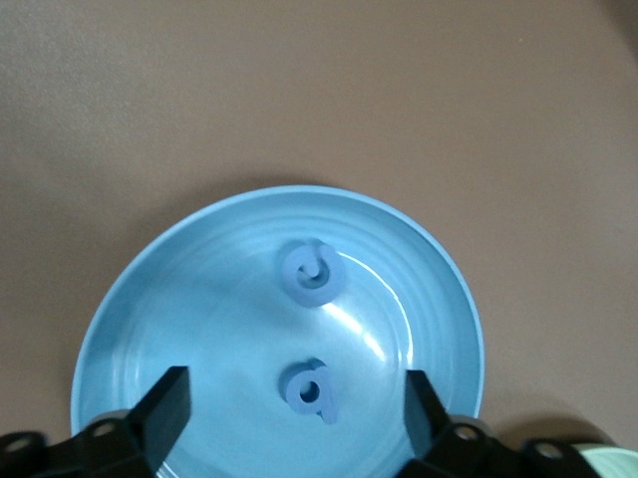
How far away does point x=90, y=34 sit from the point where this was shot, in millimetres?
172 millimetres
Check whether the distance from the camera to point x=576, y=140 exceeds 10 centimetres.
yes
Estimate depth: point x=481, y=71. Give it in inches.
8.8 inches
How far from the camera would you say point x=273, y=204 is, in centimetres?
17.8 centimetres
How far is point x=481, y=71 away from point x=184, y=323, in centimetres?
21.5 centimetres
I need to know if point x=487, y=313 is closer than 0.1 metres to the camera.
no
